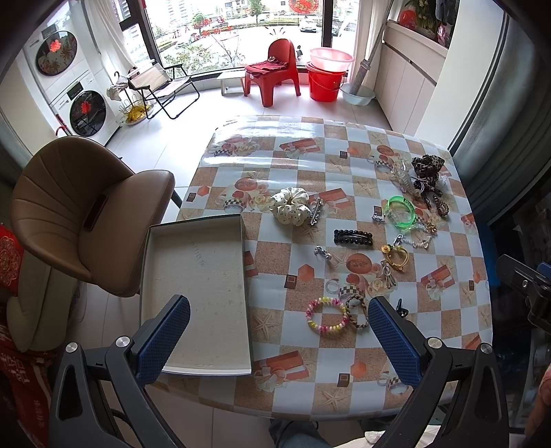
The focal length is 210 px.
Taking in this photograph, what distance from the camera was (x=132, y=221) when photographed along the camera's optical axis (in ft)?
1.969

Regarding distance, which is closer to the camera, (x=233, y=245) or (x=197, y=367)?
(x=197, y=367)

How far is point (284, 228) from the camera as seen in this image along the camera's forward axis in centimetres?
42.8

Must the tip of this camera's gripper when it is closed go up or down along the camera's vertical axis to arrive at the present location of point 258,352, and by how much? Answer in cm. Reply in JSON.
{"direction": "down", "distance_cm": 16.5}

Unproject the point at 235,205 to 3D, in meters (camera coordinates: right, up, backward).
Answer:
(-0.094, 0.066, -0.457)

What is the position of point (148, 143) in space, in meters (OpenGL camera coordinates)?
(-1.128, 0.800, -1.479)

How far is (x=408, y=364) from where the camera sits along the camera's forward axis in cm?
6.4

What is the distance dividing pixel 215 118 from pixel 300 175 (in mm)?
1461

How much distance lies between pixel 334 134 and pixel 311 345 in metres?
0.527

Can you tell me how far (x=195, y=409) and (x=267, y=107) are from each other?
6.879 feet

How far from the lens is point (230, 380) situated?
0.298 meters

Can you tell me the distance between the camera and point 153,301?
0.361 metres

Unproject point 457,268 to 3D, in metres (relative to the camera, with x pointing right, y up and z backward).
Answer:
(0.423, -0.078, -0.363)

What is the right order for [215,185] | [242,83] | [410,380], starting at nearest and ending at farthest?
[410,380], [215,185], [242,83]

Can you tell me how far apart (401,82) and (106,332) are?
2.423 meters

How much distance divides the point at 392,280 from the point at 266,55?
2.263 metres

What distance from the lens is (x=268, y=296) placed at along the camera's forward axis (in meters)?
0.369

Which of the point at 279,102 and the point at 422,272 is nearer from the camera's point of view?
the point at 422,272

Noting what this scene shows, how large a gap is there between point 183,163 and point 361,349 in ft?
4.829

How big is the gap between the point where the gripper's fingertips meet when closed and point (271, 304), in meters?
0.247

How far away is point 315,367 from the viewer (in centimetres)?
30.8

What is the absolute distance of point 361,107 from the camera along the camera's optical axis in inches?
60.23

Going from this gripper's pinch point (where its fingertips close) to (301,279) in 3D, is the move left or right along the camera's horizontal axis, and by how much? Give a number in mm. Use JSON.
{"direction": "right", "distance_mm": 42}

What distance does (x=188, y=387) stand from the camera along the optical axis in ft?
0.947

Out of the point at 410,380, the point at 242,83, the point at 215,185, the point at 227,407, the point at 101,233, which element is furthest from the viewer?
the point at 242,83

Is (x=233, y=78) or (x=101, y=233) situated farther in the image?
(x=233, y=78)

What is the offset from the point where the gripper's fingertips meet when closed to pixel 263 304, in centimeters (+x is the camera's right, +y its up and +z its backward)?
(-2.5, -8.7, -23.2)
